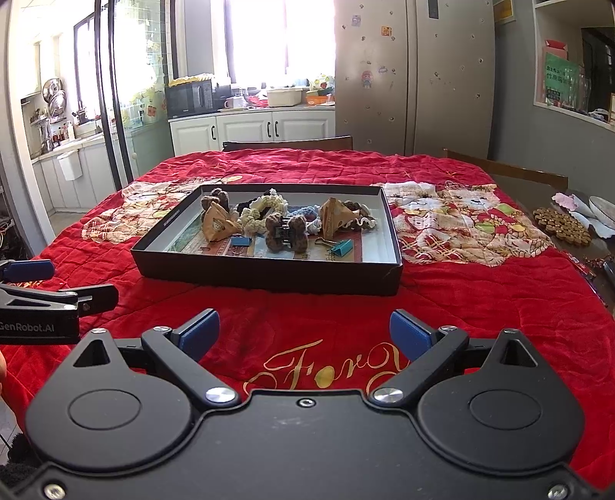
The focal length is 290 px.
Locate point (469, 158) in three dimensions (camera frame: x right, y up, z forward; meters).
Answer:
(0.512, 0.263, 0.764)

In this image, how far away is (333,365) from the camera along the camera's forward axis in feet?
0.722

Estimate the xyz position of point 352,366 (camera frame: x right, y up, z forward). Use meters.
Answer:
(0.038, -0.101, 0.218)

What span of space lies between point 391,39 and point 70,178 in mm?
3040

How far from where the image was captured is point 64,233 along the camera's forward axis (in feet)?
1.413

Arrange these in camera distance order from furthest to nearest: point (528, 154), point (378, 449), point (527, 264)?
point (528, 154), point (527, 264), point (378, 449)

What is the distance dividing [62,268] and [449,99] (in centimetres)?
169.1

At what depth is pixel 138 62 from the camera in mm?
1659

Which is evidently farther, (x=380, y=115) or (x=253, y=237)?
(x=380, y=115)

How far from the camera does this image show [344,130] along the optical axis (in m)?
1.482

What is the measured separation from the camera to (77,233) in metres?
0.432

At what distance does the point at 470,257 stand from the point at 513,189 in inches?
16.82

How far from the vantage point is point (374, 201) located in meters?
0.447

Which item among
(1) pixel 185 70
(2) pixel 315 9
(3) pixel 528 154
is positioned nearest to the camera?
(3) pixel 528 154

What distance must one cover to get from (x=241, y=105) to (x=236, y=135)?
0.237 metres

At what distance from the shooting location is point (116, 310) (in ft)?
0.893

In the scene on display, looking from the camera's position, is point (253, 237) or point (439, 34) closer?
point (253, 237)

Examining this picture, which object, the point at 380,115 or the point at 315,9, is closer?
the point at 380,115

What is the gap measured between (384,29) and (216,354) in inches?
62.24

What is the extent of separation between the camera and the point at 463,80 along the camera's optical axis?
1182mm

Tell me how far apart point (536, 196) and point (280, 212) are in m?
0.647

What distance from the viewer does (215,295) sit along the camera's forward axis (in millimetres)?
297

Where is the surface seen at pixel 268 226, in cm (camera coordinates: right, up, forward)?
(-4.6, 1.9, 34.6)
